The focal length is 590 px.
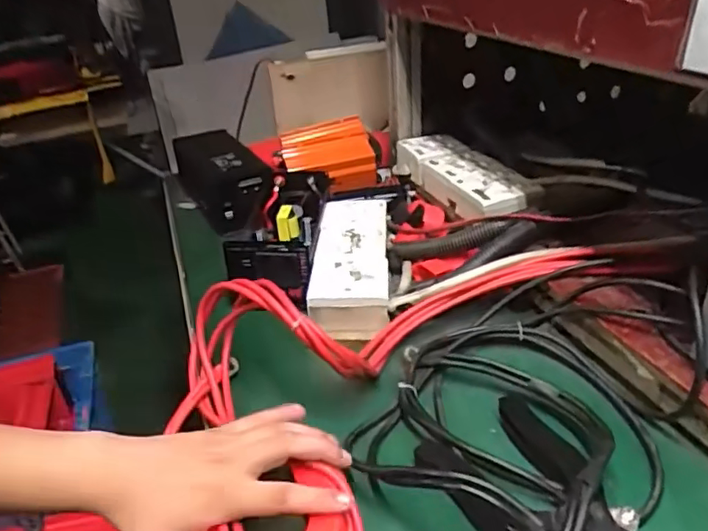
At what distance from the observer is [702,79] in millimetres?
389

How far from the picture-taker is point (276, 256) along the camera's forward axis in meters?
0.656

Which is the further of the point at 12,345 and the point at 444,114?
the point at 12,345

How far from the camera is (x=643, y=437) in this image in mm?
491

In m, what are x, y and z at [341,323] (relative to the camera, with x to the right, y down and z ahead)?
(-0.013, 0.062, 0.627)

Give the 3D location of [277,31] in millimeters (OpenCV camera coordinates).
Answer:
(-268, -822, 2067)

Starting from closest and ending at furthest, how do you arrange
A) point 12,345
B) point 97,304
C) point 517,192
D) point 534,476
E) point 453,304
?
1. point 534,476
2. point 453,304
3. point 517,192
4. point 12,345
5. point 97,304

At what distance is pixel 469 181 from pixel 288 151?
0.306 m

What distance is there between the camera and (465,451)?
18.76 inches

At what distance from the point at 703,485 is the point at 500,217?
1.110ft

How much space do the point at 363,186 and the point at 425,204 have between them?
114mm

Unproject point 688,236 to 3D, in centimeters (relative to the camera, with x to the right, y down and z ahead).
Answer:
(36.1, -3.1, 63.4)

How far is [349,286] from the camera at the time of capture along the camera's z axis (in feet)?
2.060

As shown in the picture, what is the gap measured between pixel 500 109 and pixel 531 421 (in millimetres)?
680

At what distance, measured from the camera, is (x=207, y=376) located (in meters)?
0.553

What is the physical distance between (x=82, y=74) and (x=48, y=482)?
64.45 inches

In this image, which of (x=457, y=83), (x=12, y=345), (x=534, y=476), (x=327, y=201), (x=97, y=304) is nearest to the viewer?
(x=534, y=476)

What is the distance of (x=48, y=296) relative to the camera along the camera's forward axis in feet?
6.485

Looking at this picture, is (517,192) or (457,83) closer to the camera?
(517,192)

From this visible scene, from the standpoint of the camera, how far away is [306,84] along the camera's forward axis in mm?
1081

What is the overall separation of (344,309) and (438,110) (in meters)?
0.550

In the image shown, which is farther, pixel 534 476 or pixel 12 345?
pixel 12 345

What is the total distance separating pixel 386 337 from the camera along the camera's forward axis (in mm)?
603
